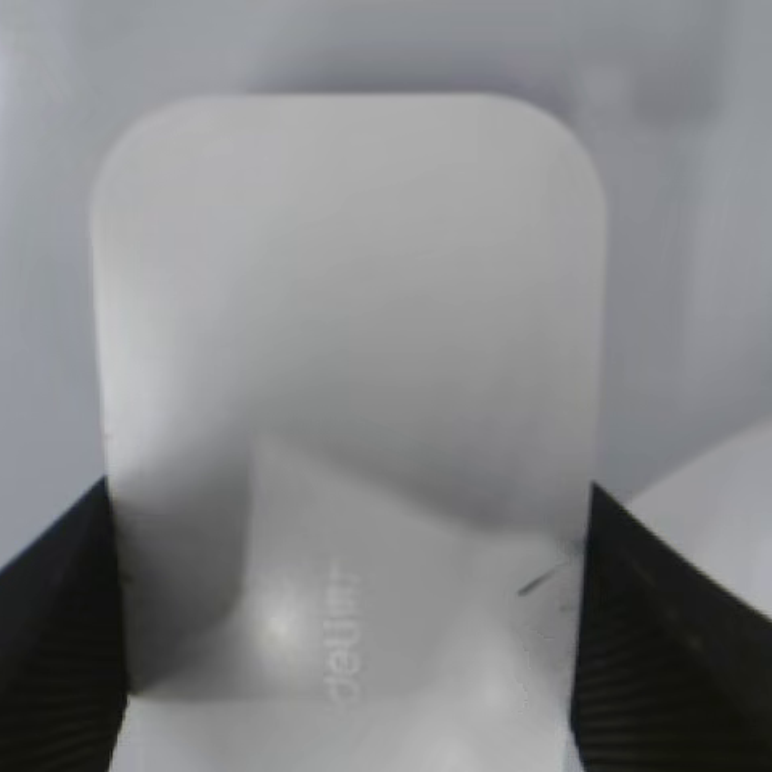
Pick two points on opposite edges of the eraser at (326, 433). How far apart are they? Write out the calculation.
Real size ≈ 6.1 cm
Endpoints: (103, 433), (594, 433)
Size in pixels = 594 − 103 = 491 px
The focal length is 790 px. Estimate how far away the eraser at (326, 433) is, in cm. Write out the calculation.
Distance = focal length × real size ÷ size in pixels = 790 × 6.1 ÷ 491 = 9.8 cm
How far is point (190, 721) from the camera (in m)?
0.108
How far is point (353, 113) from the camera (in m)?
0.090
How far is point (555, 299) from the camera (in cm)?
9.4
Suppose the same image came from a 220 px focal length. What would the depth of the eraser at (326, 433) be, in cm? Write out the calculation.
Distance = focal length × real size ÷ size in pixels = 220 × 6.1 ÷ 491 = 2.7 cm
